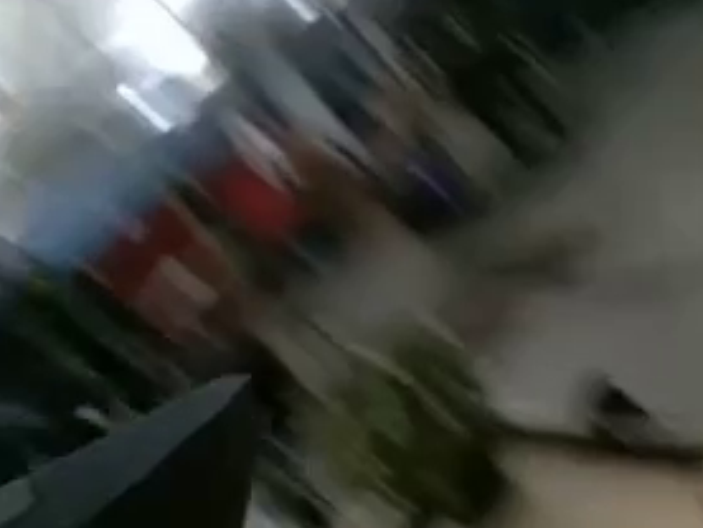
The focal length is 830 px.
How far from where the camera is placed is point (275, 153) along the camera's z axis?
3.521 m

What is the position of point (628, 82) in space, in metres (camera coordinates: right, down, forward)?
(1.312, -0.861, 3.757)

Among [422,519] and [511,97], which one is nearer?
[422,519]

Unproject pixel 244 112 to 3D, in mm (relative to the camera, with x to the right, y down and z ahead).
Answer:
(-425, -622, 3476)

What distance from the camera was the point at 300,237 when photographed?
3575 millimetres

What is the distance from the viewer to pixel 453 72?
360.8 centimetres

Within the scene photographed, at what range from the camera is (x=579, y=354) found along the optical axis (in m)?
2.474

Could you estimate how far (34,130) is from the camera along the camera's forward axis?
3282 mm

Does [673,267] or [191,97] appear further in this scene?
[191,97]

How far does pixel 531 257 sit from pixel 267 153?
1.181 m

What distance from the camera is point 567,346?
2573 millimetres

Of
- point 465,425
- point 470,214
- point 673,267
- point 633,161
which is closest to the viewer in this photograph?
point 465,425

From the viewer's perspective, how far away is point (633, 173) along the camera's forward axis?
10.661 feet

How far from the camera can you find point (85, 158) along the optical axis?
10.943 ft

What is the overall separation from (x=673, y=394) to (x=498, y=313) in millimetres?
1117

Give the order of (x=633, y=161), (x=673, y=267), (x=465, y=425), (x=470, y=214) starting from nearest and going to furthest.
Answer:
(x=465, y=425), (x=673, y=267), (x=633, y=161), (x=470, y=214)

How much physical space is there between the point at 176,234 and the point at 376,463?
9.320 ft

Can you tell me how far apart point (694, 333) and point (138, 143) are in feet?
7.385

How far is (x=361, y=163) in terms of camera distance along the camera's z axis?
11.852 ft

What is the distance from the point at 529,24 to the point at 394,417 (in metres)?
3.259

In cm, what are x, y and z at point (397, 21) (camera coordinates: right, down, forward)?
(20.5, -103.6, 352.2)

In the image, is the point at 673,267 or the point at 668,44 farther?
the point at 668,44

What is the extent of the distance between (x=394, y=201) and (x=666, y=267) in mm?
1420
